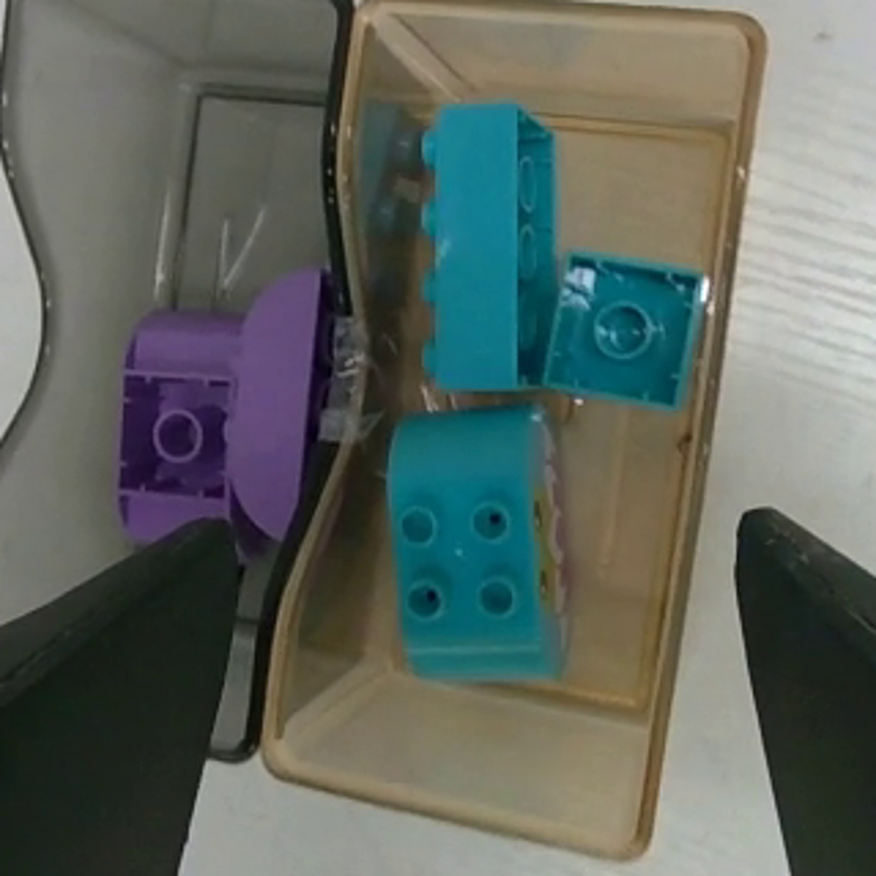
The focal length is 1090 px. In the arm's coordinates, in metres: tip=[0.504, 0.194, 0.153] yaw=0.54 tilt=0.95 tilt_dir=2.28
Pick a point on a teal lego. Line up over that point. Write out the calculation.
Teal lego: pixel (477, 524)
Going straight down, the gripper lands at: (613, 499)
Error right in the picture ≈ -0.023 m
Error up in the picture ≈ -0.004 m
Picture right, in the arm's axes = (cos(yaw), sin(yaw)) = (cos(0.54), sin(0.54)) = (0.858, 0.514)
Picture up, in the arm's axes = (-sin(yaw), cos(yaw)) = (-0.514, 0.858)
Move = error right · picture right + error up · picture up = -0.023 · (0.858, 0.514) + (-0.004) · (-0.514, 0.858) = (-0.018, -0.015) m
Target = tip + move = (0.504, 0.194) + (-0.018, -0.015) = (0.486, 0.179) m
Distance to move = √((-0.018)² + (-0.015)²) = 0.023 m
Already lined up (within 0.02 m)? 0.023 ≥ 0.02, so no
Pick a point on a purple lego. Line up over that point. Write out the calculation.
Purple lego: pixel (223, 390)
Going straight down, the gripper lands at: (613, 499)
Error right in the picture ≈ -0.091 m
Error up in the picture ≈ 0.028 m
Picture right, in the arm's axes = (cos(yaw), sin(yaw)) = (cos(0.54), sin(0.54)) = (0.858, 0.514)
Picture up, in the arm's axes = (-sin(yaw), cos(yaw)) = (-0.514, 0.858)
Move = error right · picture right + error up · picture up = -0.091 · (0.858, 0.514) + 0.028 · (-0.514, 0.858) = (-0.092, -0.023) m
Target = tip + move = (0.504, 0.194) + (-0.092, -0.023) = (0.412, 0.171) m
Distance to move = √((-0.092)² + (-0.023)²) = 0.095 m
Already lined up (within 0.02 m)? 0.095 ≥ 0.02, so no
